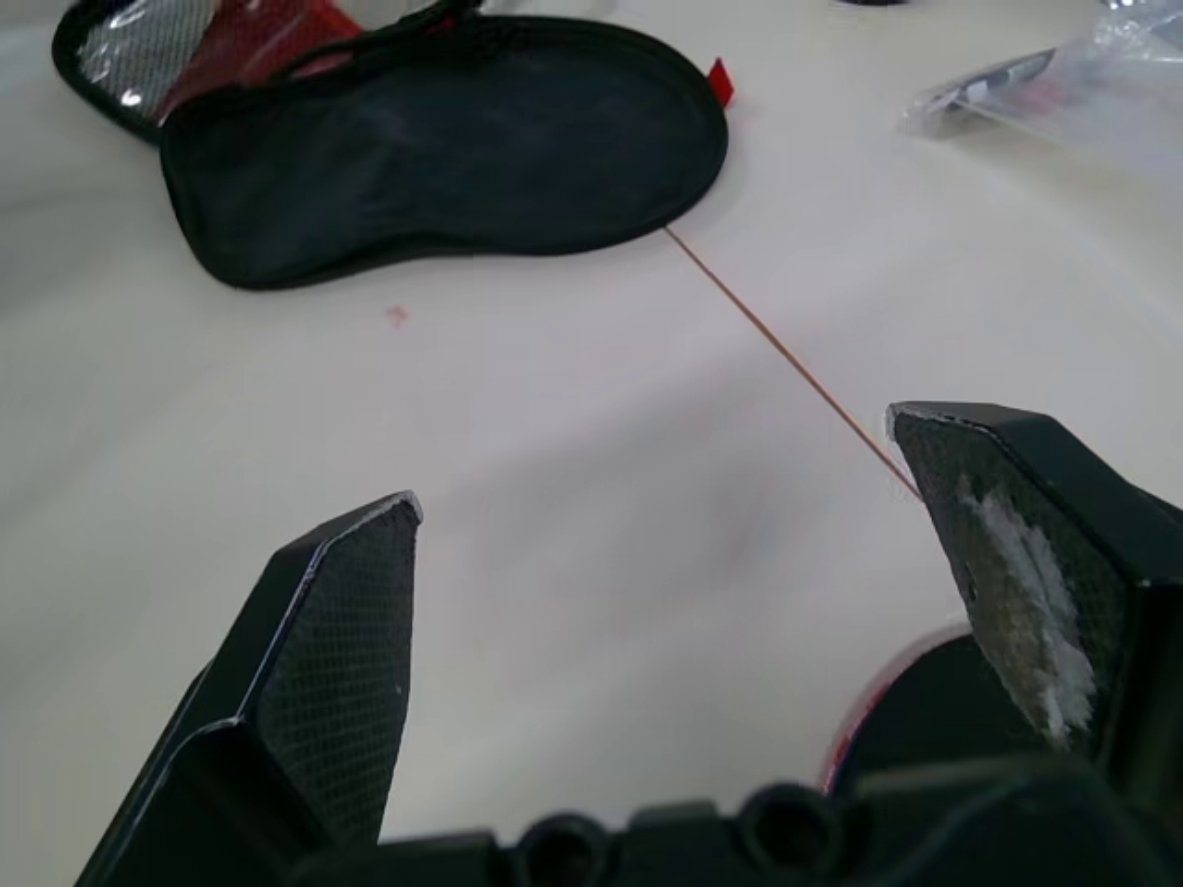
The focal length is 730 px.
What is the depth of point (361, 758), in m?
0.074
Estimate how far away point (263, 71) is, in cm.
37.4
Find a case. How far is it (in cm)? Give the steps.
Pixel: (442, 157)
Edges: (161, 169), (718, 101)
Apparent span = √((718 - 161)² + (169 - 101)²) = 561 px
Real span ≈ 28.1 cm
Depth = focal length · real span / apparent span = 730 · 28.1 / 561 = 36.6 cm
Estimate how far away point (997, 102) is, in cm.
39.7
